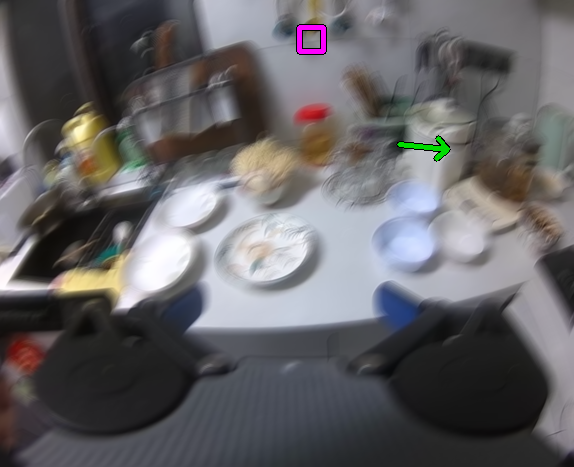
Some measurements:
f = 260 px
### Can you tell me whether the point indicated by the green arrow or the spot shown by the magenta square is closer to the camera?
point indicated by the green arrow

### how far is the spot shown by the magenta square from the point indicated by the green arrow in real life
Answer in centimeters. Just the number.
47.4

